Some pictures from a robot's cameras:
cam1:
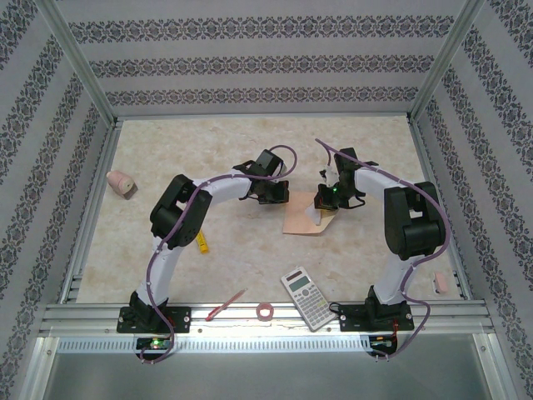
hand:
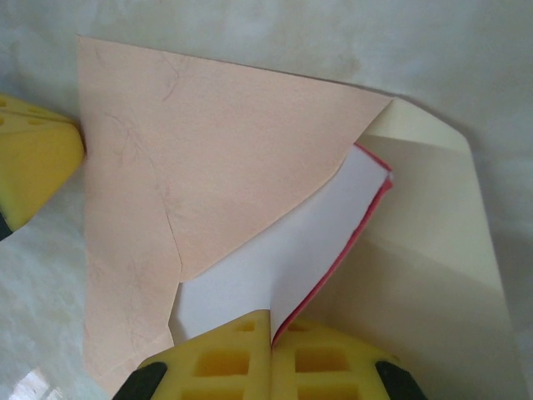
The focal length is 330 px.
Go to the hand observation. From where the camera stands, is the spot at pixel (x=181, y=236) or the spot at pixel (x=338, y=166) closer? spot at pixel (x=338, y=166)
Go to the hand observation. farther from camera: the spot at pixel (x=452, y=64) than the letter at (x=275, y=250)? Nope.
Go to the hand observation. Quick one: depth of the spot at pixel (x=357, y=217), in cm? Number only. 8.0
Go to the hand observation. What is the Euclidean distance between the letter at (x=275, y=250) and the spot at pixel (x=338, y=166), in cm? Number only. 3.2
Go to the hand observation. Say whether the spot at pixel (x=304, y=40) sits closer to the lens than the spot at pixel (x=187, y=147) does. Yep.
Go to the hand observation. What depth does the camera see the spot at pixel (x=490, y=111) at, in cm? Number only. 6.9
